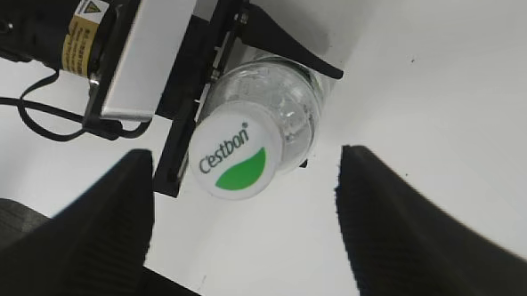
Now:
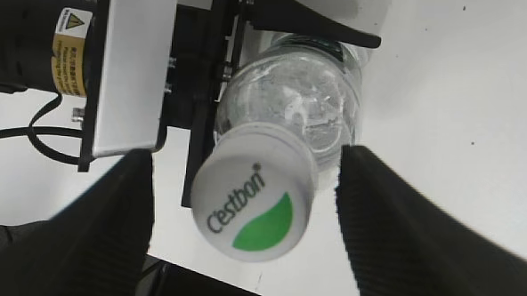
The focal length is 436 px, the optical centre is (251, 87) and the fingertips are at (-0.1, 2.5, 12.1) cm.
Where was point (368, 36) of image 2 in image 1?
[334, 68]
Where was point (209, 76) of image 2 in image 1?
[200, 74]
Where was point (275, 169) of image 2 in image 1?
[257, 129]
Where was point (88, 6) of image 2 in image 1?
out of view
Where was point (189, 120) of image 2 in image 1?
[174, 110]
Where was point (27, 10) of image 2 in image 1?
out of view
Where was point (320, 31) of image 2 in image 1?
[297, 57]
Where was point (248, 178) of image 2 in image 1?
[237, 133]
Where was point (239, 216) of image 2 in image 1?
[225, 161]
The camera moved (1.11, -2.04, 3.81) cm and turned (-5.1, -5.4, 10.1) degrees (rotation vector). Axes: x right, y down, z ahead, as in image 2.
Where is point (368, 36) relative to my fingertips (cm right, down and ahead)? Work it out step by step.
Same point in image 1: (334, 68)
Lens distortion: small
Without the rotation = (334, 68) rotated by (5.1, 5.4, -10.1) degrees = (370, 10)
Parallax in y = 10 - 36 = -26 px
Pixels from centre = 10 - 87 = -77 px
Depth = (focal length * move down - pixels from centre * move ahead) / parallax = (436 * (-2.04) - (-77) * 3.81) / (-26) = (-889.44 - (-293.37)) / (-26) = -596.07 / (-26) = 22.9 cm
Right of the camera = (x - centre x) * depth / focal length = (368 - 251) * 22.9 / 436 = 6.1 cm
Down from the camera = (y - centre y) * depth / focal length = (36 - 87) * 22.9 / 436 = -2.7 cm
From the fingertips = (right, down, depth) - fingertips = (6.1, -2.7, 22.9) - (-0.1, 2.5, 12.1) = (6.2, -5.2, 10.8) cm
Between the fingers? no
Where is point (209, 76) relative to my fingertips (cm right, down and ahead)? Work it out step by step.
Same point in image 1: (200, 74)
Lens distortion: small
Without the rotation = (200, 74) rotated by (5.1, 5.4, -10.1) degrees = (236, 41)
Parallax in y = 41 - 76 = -35 px
Pixels from centre = 41 - 87 = -46 px
Depth = (focal length * move down - pixels from centre * move ahead) / parallax = (436 * (-2.04) - (-46) * 3.81) / (-35) = (-889.44 - (-175.26)) / (-35) = -714.18 / (-35) = 20.4 cm
Right of the camera = (x - centre x) * depth / focal length = (209 - 251) * 20.4 / 436 = -2.0 cm
Down from the camera = (y - centre y) * depth / focal length = (76 - 87) * 20.4 / 436 = -0.5 cm
From the fingertips = (right, down, depth) - fingertips = (-2.0, -0.5, 20.4) - (-0.1, 2.5, 12.1) = (-1.9, -3.0, 8.3) cm
Between the fingers? no
